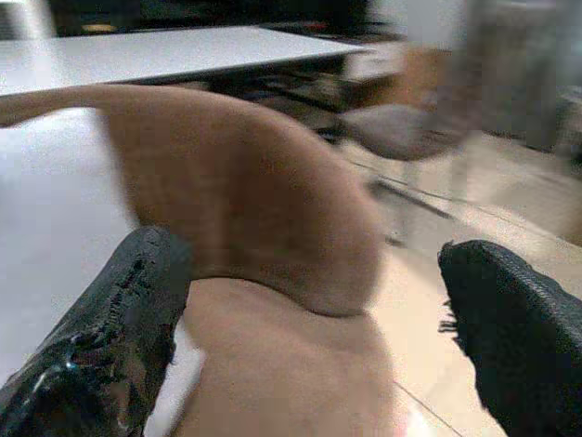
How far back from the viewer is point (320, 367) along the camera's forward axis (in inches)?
23.26

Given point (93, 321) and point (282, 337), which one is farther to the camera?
point (282, 337)

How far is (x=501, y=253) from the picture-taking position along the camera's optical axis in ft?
0.278

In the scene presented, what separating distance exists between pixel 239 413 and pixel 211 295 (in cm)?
26.0

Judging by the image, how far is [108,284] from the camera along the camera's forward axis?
6.7 centimetres

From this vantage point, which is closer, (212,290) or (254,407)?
(254,407)

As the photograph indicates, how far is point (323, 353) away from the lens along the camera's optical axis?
0.616m

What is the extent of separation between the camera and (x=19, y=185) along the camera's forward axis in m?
0.413

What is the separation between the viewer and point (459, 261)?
95mm

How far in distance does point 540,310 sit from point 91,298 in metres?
0.079

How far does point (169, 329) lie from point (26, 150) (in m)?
0.462

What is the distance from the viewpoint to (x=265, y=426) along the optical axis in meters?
0.499

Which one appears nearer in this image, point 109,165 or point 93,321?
point 93,321

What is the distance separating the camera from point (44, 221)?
418mm

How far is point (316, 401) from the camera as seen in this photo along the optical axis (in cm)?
53.9

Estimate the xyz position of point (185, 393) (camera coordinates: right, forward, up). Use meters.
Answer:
(-0.147, 0.525, -0.243)

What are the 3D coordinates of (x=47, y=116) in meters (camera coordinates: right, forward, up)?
(-0.310, 0.479, 0.130)

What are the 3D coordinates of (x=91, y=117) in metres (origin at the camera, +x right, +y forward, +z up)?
(-0.272, 0.511, 0.137)

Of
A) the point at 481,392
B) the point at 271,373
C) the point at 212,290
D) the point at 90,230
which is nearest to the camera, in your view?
the point at 481,392

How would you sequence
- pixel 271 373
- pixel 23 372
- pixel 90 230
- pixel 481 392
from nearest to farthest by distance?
pixel 23 372 → pixel 481 392 → pixel 90 230 → pixel 271 373

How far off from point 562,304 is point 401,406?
600 mm

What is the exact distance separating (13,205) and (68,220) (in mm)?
54

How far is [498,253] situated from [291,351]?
56.7 cm
